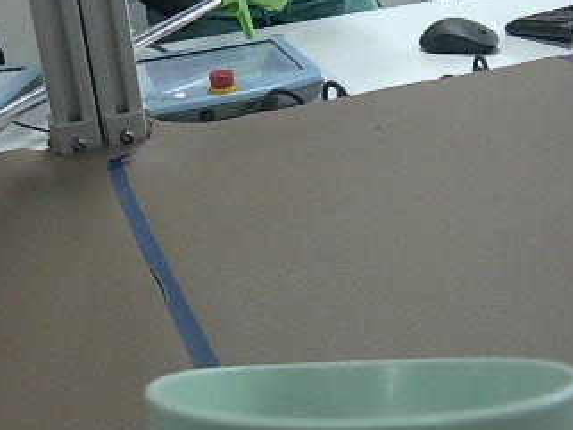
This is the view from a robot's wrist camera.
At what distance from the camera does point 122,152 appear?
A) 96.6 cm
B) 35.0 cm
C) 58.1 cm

C) 58.1 cm

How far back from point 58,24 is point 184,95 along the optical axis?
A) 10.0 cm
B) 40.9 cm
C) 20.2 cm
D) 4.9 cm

B) 40.9 cm

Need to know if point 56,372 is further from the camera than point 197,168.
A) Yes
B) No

B) No

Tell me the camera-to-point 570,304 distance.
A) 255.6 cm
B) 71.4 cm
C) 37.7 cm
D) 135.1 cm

C) 37.7 cm

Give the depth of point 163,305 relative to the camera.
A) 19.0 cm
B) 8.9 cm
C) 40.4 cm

C) 40.4 cm

